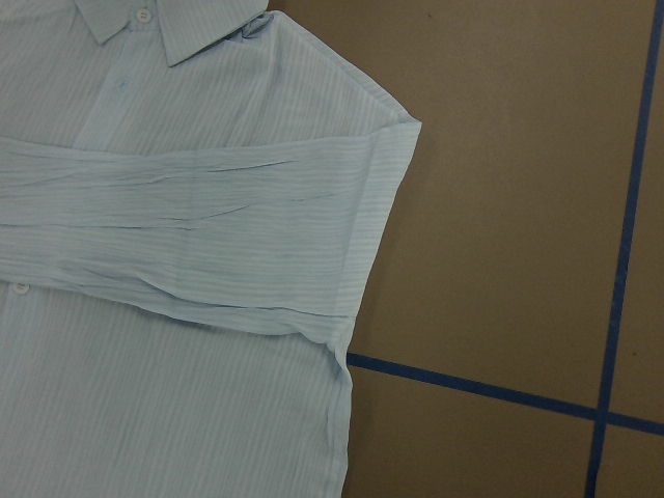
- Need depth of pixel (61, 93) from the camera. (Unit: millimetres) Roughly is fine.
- 411 millimetres.
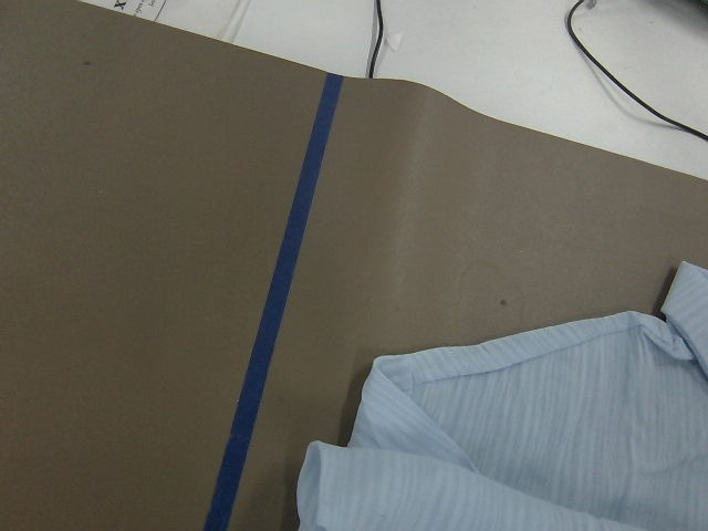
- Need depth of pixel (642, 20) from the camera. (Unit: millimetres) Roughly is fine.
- 516 millimetres.
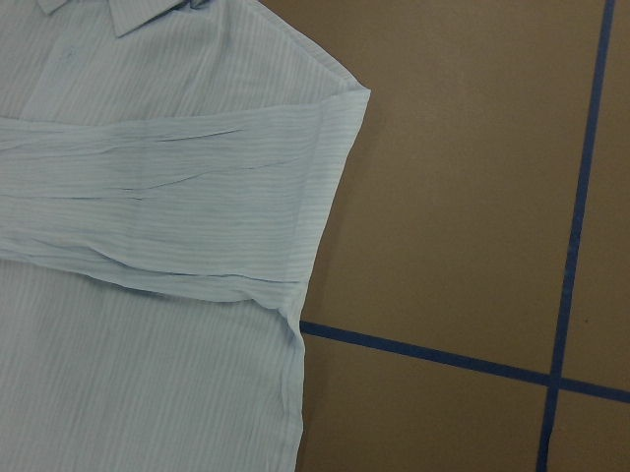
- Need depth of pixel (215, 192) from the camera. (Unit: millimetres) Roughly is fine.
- 385 millimetres.
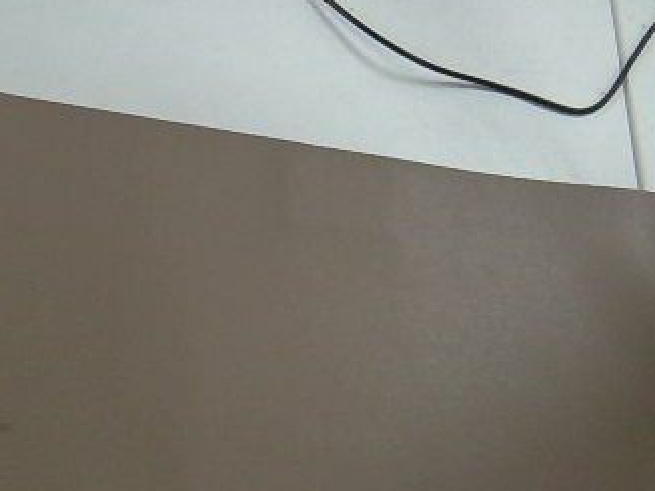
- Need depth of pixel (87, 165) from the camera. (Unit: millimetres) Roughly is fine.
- 305 millimetres.
